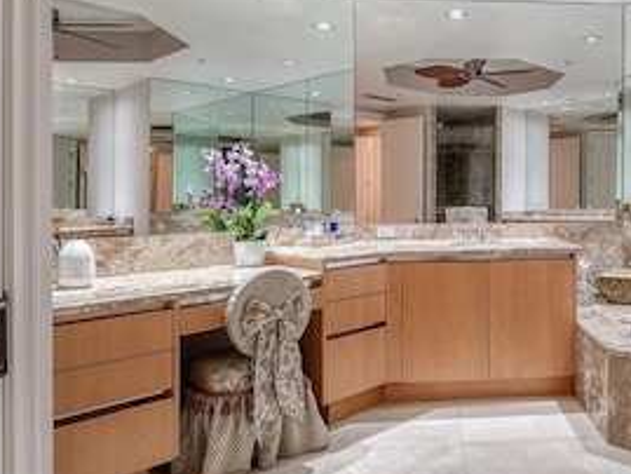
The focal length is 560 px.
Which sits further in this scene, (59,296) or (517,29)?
(517,29)

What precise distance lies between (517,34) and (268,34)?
1.62 meters

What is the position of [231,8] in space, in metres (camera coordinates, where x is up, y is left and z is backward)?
(1.30, 0.43, -3.33)

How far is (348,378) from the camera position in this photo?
3.12m

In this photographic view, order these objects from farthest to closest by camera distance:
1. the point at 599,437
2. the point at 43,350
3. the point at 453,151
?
the point at 453,151, the point at 599,437, the point at 43,350

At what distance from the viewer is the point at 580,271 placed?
3.42 m

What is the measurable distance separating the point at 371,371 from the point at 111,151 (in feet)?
5.58

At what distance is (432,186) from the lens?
3.74m

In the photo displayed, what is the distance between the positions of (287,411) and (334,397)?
0.43 m

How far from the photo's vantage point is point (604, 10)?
333 centimetres

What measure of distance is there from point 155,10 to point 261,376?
1895mm

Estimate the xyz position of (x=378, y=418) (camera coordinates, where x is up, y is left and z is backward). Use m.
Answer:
(-0.99, -0.39, -3.20)

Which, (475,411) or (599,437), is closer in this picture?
(599,437)

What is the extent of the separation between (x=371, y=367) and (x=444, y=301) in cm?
53

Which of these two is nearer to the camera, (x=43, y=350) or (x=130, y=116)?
(x=43, y=350)

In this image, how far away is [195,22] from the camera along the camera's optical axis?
326 cm

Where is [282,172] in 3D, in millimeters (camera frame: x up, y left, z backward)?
(398, 150, -3564)

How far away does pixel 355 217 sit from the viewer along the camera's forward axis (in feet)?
12.5

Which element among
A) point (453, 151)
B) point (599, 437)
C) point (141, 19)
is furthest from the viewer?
point (453, 151)

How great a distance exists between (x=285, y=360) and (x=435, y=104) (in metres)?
1.97

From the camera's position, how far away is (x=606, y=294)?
325 cm

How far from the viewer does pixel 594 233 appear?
3.40 meters

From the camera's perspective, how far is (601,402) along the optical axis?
2.60m
